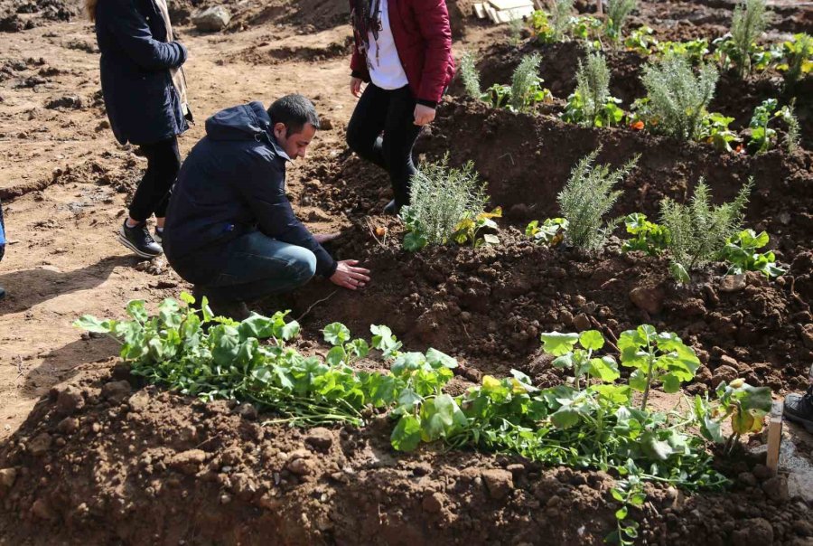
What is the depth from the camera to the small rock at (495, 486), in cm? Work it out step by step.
Edge pixels: (482, 479), (512, 479)
True span parallel to the image plane ≈ 11.5 cm
Span in pixels = 512 - 482 = 30 px
Focal length ≈ 850 px
Depth = focal length × true span / span in pixels = 850 × 11.5 / 30 = 325.8 cm
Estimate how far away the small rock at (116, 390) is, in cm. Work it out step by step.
Edge pixels: (102, 392), (131, 392)
True span parallel to the image plane ≈ 12.2 cm
Span in pixels = 131 - 102 = 29 px
Depth = focal length × true span / span in pixels = 850 × 12.2 / 29 = 357.6 cm
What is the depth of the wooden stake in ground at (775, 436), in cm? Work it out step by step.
Edge pixels: (777, 400), (771, 472)
True span parallel to the image plane ≈ 27.5 cm
Span in pixels = √((777 - 771)² + (472 - 400)²) = 72 px
Depth = focal length × true span / span in pixels = 850 × 27.5 / 72 = 324.7 cm
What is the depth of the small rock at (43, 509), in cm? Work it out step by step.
Edge pixels: (30, 510), (53, 510)
True span parallel to the image plane ≈ 8.8 cm
Span in pixels = 53 - 30 = 23 px
Depth = focal length × true span / span in pixels = 850 × 8.8 / 23 = 325.2 cm
